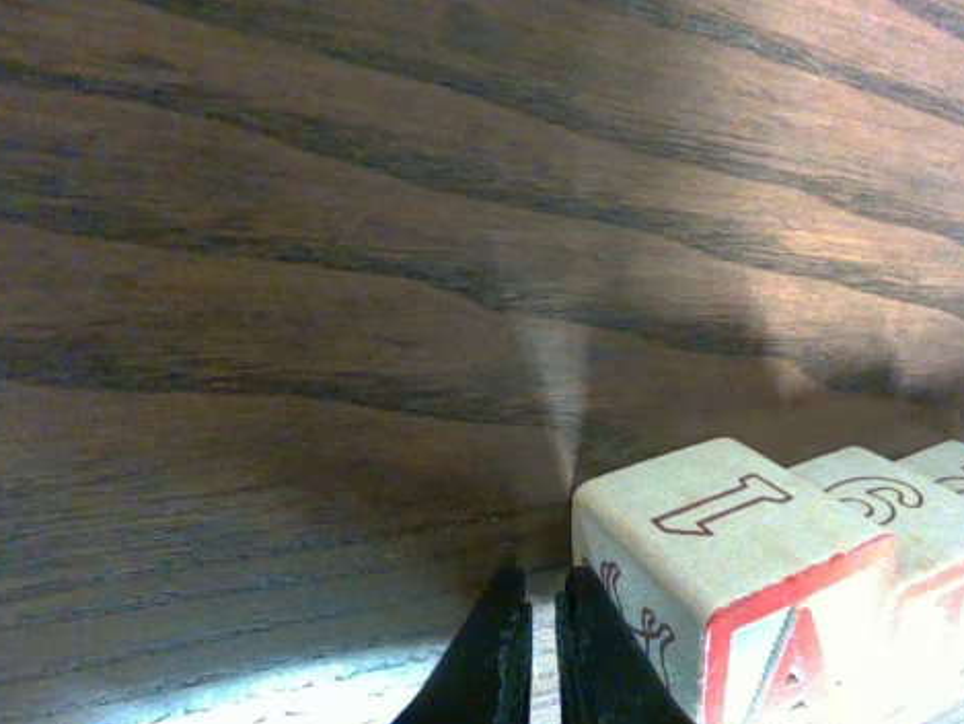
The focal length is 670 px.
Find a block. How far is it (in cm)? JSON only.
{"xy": [745, 570], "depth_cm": 7.6}
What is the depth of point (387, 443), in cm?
8.0
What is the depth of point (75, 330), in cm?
6.2
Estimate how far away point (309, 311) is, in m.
0.071
